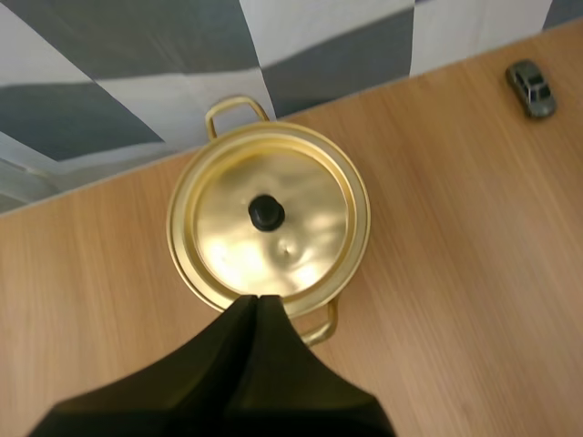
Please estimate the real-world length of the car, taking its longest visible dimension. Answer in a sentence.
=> It comes to about 2.7 inches.
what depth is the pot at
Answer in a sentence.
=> The pot sits about 10.9 inches away.
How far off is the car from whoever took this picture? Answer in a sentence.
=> The depth is 14.2 inches.
